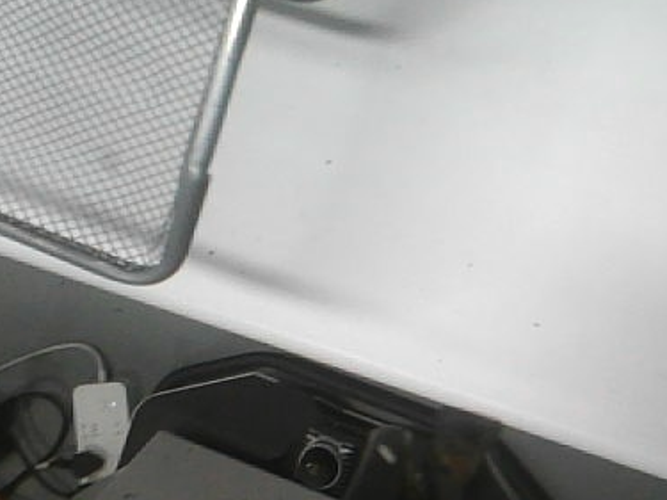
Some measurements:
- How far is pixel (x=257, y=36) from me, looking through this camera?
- 34.8 cm
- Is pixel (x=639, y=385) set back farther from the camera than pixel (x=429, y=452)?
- yep
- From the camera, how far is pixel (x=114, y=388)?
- 121.1 cm
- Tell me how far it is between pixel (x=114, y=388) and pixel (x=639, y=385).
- 100.0 cm
